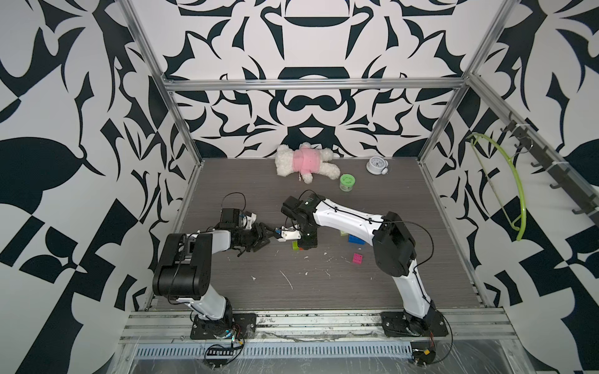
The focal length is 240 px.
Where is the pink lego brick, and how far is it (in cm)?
(357, 258), 87.9 cm
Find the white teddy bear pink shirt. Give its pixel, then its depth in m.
(305, 160), 1.098 m
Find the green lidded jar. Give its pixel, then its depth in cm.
(347, 181), 107.9 cm
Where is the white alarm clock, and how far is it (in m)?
(377, 165), 1.160 m
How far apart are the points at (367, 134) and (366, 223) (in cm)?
72.3
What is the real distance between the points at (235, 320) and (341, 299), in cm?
35.5
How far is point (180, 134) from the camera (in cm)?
111.4
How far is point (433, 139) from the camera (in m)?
1.160
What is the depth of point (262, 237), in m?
0.843
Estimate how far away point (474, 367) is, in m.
0.689
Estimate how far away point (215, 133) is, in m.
1.155
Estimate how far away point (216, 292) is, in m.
0.620
